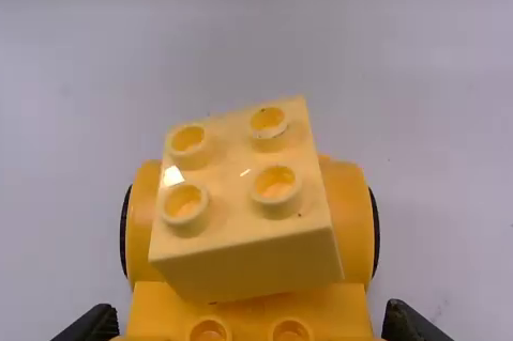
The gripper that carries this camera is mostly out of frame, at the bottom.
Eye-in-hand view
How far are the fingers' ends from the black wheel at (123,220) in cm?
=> I'd put it at 3.8 cm.
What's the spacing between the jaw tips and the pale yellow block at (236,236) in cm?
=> My estimate: 3.3 cm.
